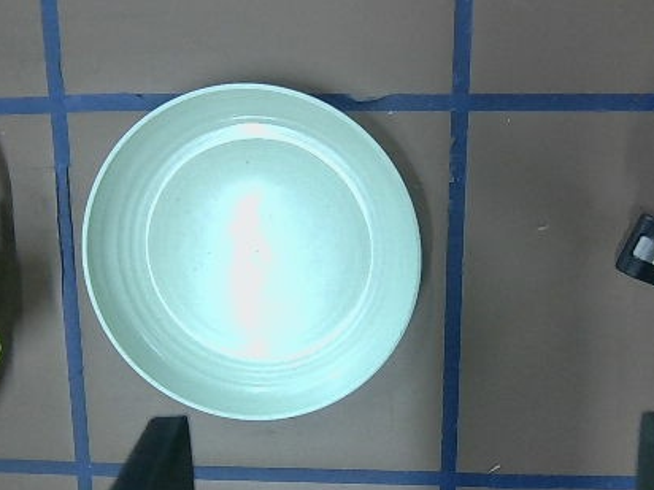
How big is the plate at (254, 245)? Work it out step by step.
Actual size ≈ 19.5 cm
Edges: (83, 252), (419, 252)
Size in pixels = 419 - 83 = 336 px
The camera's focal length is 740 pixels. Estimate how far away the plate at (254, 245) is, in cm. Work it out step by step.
Depth = focal length × actual size / size in pixels = 740 × 19.5 / 336 = 42.9 cm
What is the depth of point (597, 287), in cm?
44.1
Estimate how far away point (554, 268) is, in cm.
44.1
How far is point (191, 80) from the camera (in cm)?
43.2
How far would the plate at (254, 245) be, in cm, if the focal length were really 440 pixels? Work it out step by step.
Depth = focal length × actual size / size in pixels = 440 × 19.5 / 336 = 25.5 cm
